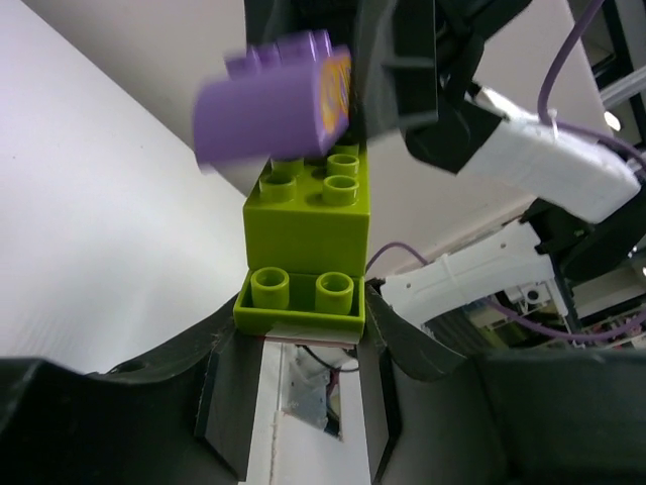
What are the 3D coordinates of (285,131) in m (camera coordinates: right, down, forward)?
(-0.009, -0.024, 0.087)

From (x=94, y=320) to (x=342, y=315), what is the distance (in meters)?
0.347

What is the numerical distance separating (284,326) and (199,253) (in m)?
0.454

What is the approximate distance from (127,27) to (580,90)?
28.25 inches

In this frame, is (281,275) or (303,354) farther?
(303,354)

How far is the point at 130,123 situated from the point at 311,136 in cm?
54.9

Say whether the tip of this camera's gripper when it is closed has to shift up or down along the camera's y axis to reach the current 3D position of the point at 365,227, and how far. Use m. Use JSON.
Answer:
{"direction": "up", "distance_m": 0.022}

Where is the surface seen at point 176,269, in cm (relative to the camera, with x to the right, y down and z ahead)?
(-18.2, 3.2, 47.7)

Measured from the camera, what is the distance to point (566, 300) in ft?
2.132

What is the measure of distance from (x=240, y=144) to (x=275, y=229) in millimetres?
23

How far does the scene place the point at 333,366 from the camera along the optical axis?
0.555 m

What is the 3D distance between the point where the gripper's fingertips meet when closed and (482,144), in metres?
0.221

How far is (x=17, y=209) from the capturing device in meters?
0.357

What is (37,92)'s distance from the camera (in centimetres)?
44.2

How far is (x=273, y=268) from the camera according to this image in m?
0.102

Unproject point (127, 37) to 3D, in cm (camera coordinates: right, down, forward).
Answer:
(-29.2, -30.0, 57.4)

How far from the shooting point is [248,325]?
0.326 feet

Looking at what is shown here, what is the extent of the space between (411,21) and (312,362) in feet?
1.540

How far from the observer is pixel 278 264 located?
107 mm

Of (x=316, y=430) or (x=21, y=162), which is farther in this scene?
(x=316, y=430)

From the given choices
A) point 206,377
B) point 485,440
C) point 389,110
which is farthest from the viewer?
point 389,110

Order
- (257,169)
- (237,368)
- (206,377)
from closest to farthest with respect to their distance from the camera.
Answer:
1. (206,377)
2. (237,368)
3. (257,169)

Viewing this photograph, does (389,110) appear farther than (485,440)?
Yes

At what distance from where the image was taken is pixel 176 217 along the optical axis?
52.2 cm

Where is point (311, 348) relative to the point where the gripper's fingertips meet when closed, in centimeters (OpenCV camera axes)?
(-1.5, 12.8, 40.2)

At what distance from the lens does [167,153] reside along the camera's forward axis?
0.575 metres

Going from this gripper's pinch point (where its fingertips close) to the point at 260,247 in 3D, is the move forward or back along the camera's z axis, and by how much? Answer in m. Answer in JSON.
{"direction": "back", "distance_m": 0.045}
